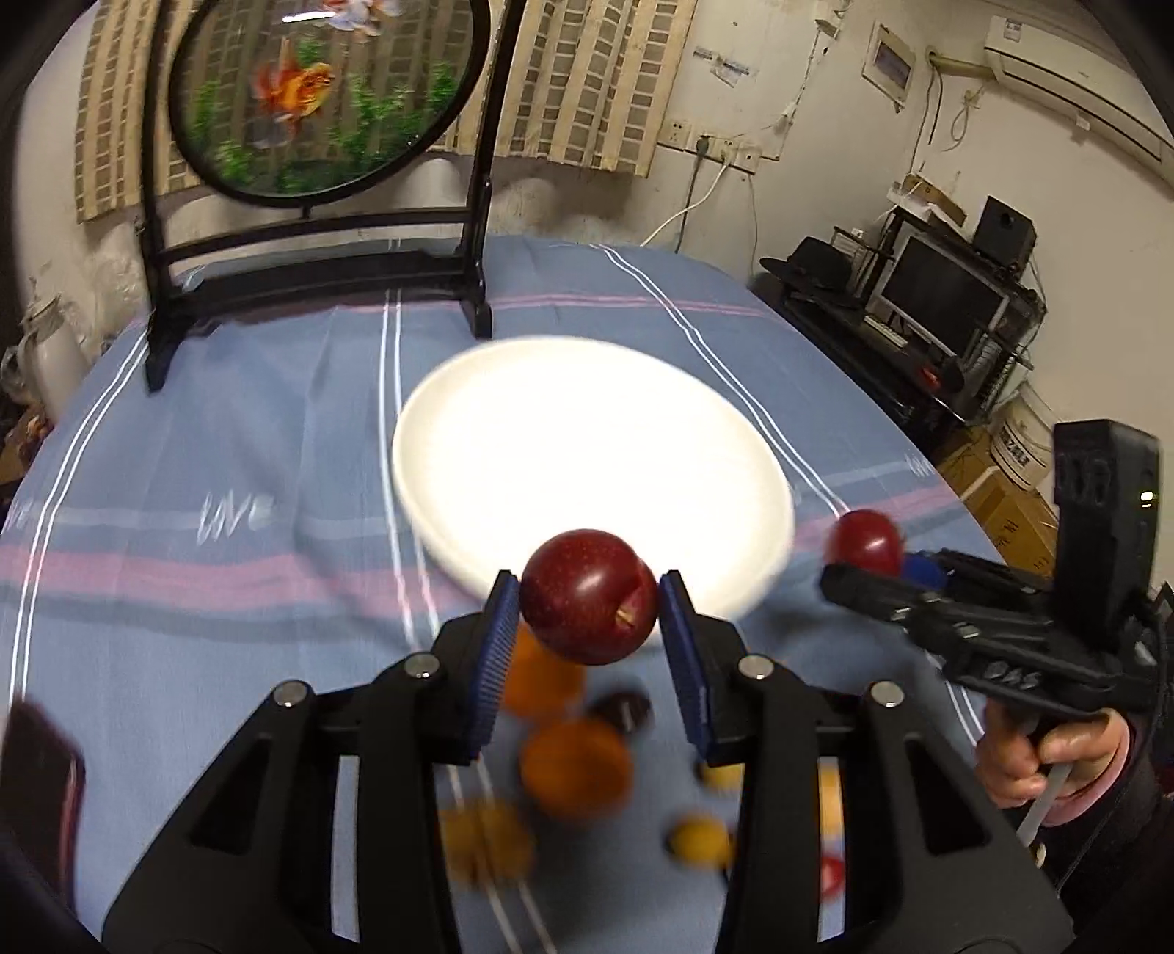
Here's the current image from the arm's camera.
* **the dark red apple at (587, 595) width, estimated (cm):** 4
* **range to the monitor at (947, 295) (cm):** 101
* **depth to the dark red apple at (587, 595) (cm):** 11
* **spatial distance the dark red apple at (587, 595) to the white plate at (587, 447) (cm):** 21
